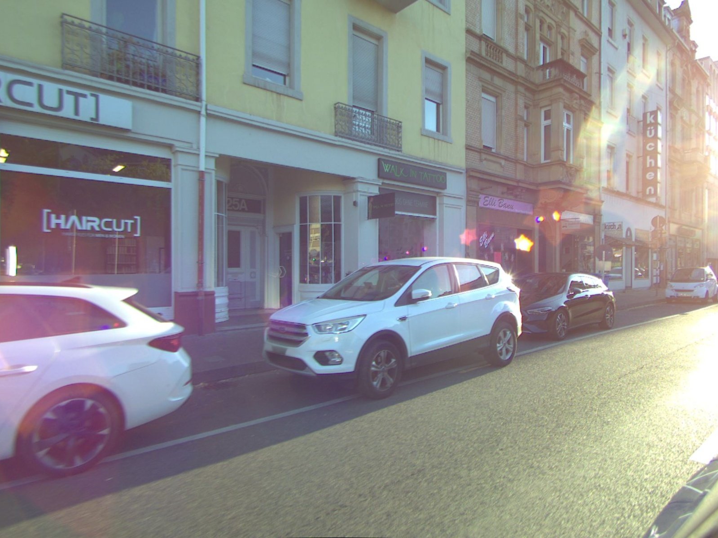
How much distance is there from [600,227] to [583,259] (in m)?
1.69

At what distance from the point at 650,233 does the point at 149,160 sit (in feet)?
94.7

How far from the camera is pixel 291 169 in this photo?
40.4ft

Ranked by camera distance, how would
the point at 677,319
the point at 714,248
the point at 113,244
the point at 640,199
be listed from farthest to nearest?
the point at 714,248
the point at 640,199
the point at 677,319
the point at 113,244

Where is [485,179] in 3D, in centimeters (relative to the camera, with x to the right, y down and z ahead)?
(436, -298, 1562)

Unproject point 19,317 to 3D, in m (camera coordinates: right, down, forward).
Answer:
(-2.54, 0.35, 3.23)

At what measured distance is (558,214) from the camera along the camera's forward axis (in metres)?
19.3

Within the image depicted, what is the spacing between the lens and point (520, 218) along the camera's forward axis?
56.4 ft

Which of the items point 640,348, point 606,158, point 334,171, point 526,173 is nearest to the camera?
point 640,348

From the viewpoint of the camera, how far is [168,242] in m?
8.84

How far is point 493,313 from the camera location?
22.7 feet

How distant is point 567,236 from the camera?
23738 mm

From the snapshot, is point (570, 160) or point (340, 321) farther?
point (570, 160)

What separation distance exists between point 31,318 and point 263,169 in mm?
10125

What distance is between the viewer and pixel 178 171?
8521 millimetres

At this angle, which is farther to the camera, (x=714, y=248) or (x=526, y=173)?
(x=714, y=248)

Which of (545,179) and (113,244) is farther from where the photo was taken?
(545,179)

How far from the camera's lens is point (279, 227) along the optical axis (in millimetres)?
12825

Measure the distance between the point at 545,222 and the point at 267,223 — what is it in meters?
12.3

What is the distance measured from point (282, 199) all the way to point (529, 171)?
10438 millimetres

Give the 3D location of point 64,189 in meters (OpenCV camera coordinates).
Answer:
(-7.89, -2.05, 11.55)

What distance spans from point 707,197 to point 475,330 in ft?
137

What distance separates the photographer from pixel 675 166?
31471 mm
